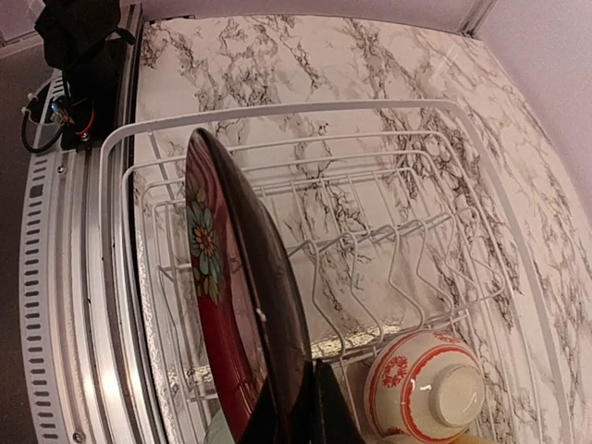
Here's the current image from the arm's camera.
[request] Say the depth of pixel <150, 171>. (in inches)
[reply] ~12.1 inches
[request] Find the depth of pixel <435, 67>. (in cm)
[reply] ~46.6 centimetres
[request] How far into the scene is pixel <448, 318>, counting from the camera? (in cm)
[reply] ~29.7 centimetres
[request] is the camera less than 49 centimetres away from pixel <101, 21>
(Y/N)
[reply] Y
